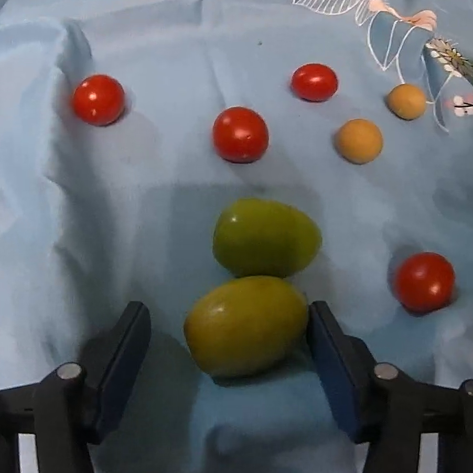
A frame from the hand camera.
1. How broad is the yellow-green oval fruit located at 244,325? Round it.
Around 4 cm across.
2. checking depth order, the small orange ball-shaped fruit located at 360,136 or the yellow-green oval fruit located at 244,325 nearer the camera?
That's the yellow-green oval fruit.
